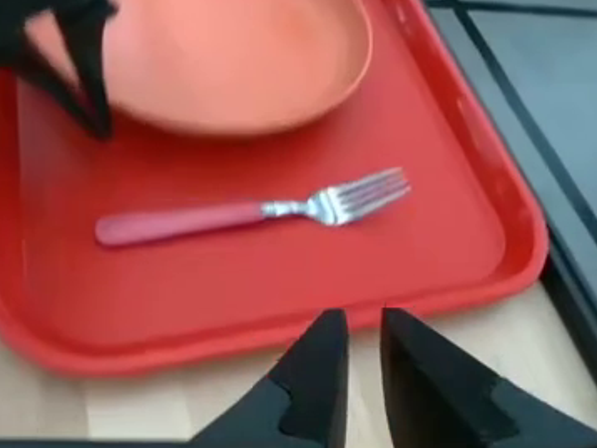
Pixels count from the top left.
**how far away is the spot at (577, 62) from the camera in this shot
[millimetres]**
It's 2161 mm away.

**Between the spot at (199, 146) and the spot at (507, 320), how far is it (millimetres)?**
Straight line: 231 mm.

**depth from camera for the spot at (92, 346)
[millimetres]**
The spot at (92, 346) sits about 269 mm away.

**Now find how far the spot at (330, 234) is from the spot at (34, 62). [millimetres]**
approx 190 mm

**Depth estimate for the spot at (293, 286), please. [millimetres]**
Depth: 319 mm.

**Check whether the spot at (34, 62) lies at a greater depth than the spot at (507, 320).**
no

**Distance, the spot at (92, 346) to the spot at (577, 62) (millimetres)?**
Around 2365 mm.

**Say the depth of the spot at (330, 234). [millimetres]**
Looks like 346 mm.

